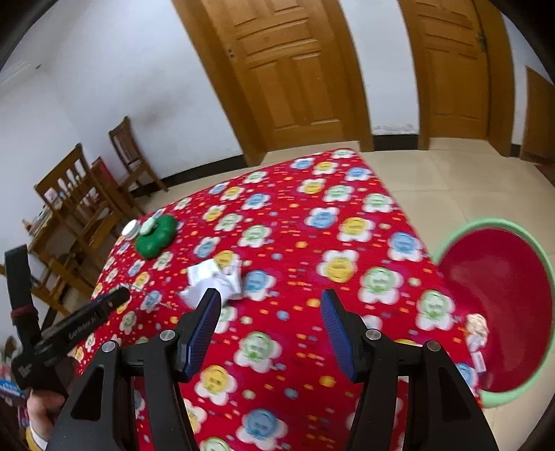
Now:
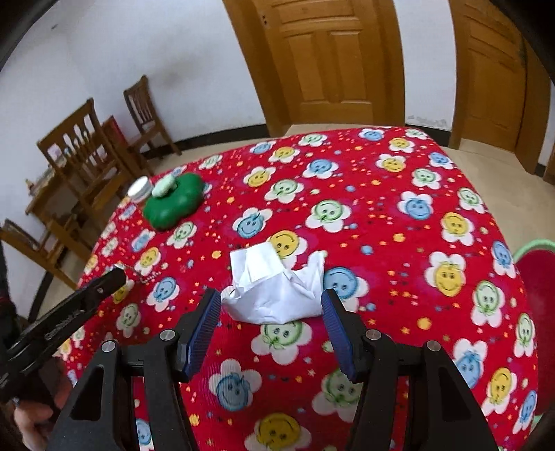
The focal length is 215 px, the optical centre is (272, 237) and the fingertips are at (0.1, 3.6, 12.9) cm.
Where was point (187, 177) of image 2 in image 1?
[165, 218]
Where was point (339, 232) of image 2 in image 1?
[260, 247]
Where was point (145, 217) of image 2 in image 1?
[136, 250]
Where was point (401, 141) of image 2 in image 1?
[325, 164]
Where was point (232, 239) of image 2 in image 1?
[194, 260]
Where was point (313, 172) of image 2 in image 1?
[250, 205]
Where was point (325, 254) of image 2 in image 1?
[248, 262]
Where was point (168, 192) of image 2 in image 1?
[151, 231]
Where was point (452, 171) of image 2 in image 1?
[367, 181]
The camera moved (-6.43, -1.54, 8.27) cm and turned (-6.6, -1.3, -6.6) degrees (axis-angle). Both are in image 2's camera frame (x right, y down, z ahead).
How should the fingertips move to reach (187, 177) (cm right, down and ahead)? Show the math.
Same point in image 1: (165, 218)
Lens distortion: too large to triangulate
Depth by eye: about 26.3 cm
Right of the camera: about -11.4 cm
Down from the camera: about -8.0 cm
Offset = (right, down, depth) - fingertips = (-11.4, -8.0, 26.3) - (0.1, 3.6, 12.9) = (-11.5, -11.6, 13.4) cm
Would closing now pinch that exact spot? no
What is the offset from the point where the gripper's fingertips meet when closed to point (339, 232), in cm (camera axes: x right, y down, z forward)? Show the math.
Same point in image 1: (260, 247)
Lens distortion: small
With the camera's turn undone = (260, 247) rotated by (6.6, 1.3, 6.6) degrees = (265, 221)
Disparity in x = 265 - 339 = -74 px
Pixels from centre = 265 - 272 = -7 px
Depth = (focal length * move right - pixels from centre * move ahead) / disparity = (215 * (-6.43) - (-7) * 8.27) / (-74) = (-1382.45 - (-57.89)) / (-74) = -1324.56 / (-74) = 17.9 cm
Right of the camera: about 5.7 cm
Down from the camera: about -0.4 cm
Offset = (right, down, depth) - fingertips = (5.7, -0.4, 17.9) - (0.1, 3.6, 12.9) = (5.6, -4.0, 5.0) cm
Would closing now pinch that exact spot? no
